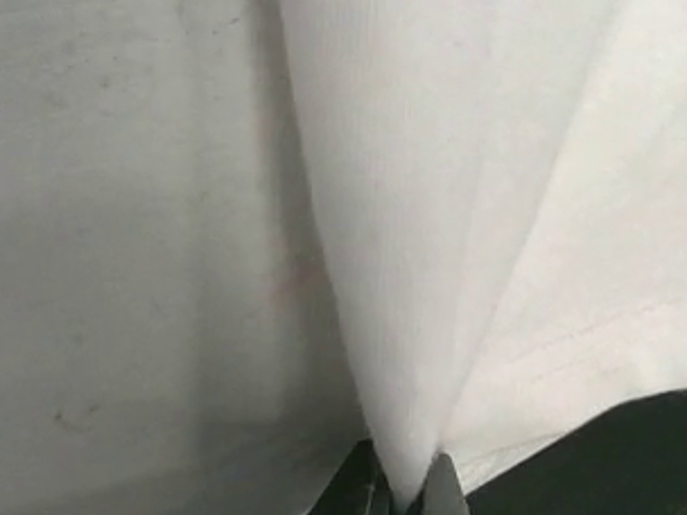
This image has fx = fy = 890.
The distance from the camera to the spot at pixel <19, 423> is 11 centimeters.
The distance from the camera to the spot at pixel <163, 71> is 10 centimeters.
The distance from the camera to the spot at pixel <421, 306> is 14 centimeters.
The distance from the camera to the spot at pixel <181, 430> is 12 centimeters.
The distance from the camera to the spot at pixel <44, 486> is 11 centimeters.
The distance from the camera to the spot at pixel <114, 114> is 10 centimeters.
